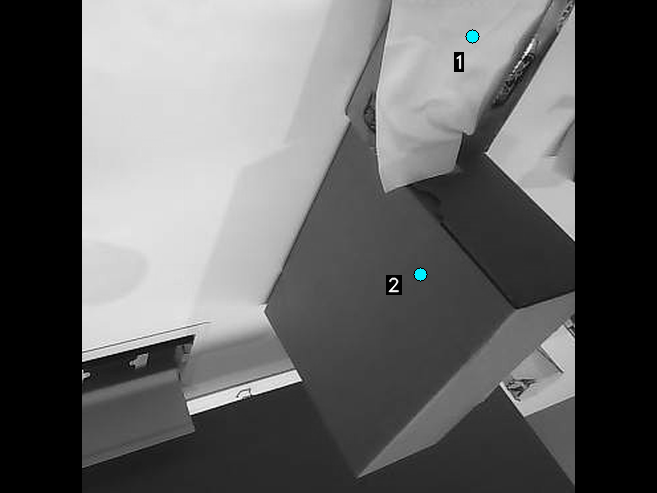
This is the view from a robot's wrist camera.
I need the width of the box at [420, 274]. 238 mm
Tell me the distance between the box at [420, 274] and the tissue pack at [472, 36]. 149 mm
